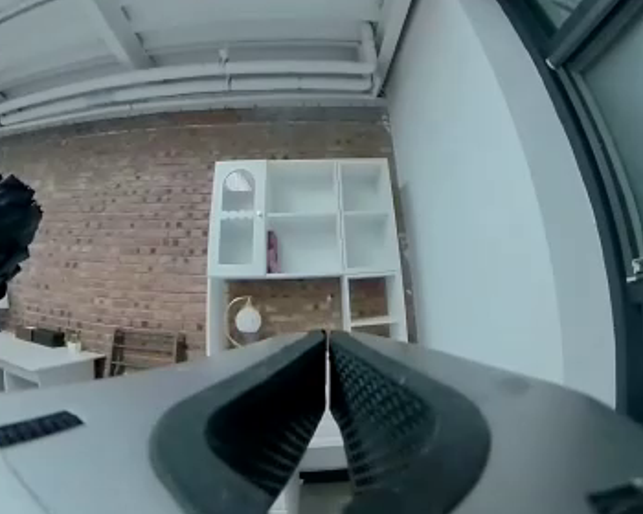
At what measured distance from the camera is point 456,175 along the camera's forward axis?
111.9 centimetres

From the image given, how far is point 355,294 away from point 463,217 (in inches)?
34.44

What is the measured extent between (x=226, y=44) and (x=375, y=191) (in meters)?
1.592

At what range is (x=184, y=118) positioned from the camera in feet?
6.181

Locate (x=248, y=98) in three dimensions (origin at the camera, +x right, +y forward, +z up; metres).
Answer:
(-0.546, 1.777, 1.143)

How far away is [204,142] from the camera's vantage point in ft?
6.119

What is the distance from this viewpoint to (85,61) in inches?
60.94

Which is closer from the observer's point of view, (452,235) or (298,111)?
(452,235)

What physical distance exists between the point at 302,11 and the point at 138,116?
1566mm

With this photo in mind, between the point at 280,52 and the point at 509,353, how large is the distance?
2291 mm

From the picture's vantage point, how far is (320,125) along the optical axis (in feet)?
6.309

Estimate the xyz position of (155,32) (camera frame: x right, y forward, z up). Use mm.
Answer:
(-1260, 1434, 1578)

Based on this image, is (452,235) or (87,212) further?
(87,212)

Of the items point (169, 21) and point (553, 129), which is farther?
point (169, 21)

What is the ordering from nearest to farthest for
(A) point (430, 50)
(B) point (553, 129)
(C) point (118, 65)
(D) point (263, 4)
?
(B) point (553, 129) < (A) point (430, 50) < (D) point (263, 4) < (C) point (118, 65)

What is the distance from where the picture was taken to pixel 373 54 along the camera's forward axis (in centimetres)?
149.5

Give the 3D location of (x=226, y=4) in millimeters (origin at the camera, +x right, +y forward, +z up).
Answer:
(-651, 1301, 1617)

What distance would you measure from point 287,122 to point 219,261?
3.867ft

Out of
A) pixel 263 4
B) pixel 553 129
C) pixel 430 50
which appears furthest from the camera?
pixel 263 4

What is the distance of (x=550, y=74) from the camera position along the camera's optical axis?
0.704 m

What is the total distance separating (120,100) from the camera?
1.610 metres

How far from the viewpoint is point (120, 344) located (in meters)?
1.646

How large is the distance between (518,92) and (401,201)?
1172mm
